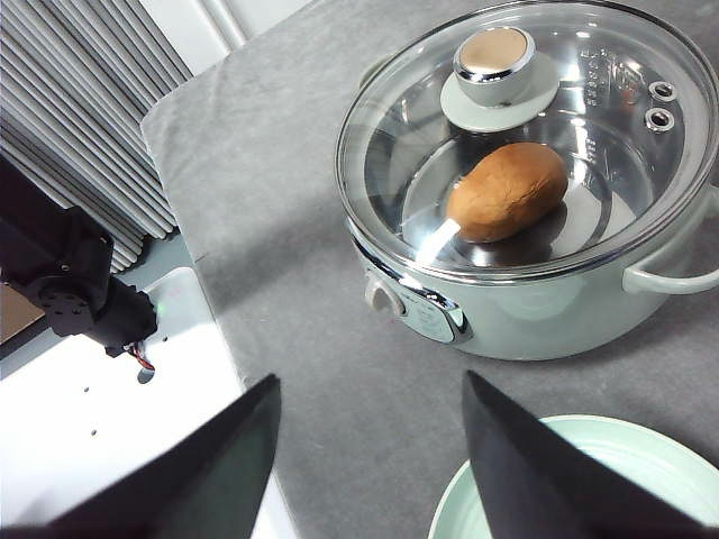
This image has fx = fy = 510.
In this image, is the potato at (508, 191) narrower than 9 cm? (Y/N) Y
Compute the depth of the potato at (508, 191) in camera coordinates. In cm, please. The distance from the camera to the potato at (508, 191) is 35.4 cm.
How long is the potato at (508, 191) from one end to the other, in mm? The longest visible dimension of the potato at (508, 191) is 87 mm.
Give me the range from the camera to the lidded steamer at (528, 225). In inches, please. From the viewpoint of this photo, the lidded steamer at (528, 225) is 15.0 in away.
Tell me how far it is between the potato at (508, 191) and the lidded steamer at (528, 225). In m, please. The segment joining the potato at (508, 191) and the lidded steamer at (528, 225) has a length of 0.042 m.
